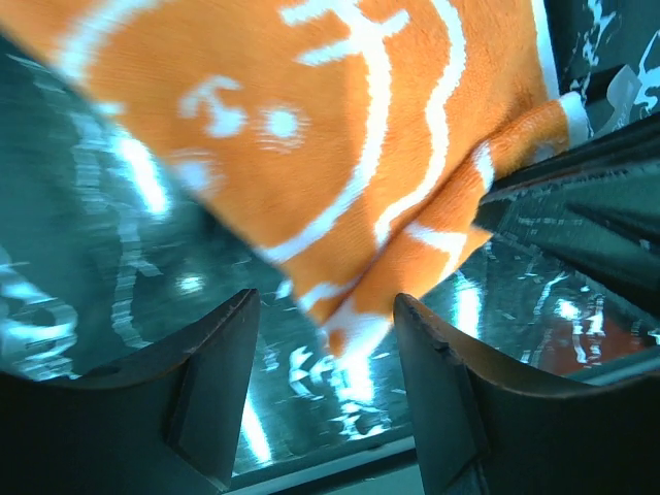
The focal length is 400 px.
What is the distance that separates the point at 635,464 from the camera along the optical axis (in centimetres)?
3.9

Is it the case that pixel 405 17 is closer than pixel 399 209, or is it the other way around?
pixel 405 17

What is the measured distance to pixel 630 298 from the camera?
13.7 cm

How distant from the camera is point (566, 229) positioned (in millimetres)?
142

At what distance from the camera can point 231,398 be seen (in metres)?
0.111

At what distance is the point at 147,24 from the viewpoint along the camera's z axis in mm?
114

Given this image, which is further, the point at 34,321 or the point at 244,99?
the point at 34,321

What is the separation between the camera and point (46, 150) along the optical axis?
0.452ft

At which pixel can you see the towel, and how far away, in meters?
[340,124], 0.136 meters

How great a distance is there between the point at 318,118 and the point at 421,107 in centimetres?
3.6

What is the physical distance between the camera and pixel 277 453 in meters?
0.237

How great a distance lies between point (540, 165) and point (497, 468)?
12.2 centimetres

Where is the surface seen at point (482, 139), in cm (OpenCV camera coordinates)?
(5.7, -4.2, 15.2)

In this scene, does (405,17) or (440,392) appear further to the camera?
(405,17)

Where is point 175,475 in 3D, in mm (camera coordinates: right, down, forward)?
(-29, 42, 74)

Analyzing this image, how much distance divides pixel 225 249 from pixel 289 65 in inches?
3.11

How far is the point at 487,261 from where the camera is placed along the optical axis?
20.4 cm

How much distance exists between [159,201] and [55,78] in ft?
0.165
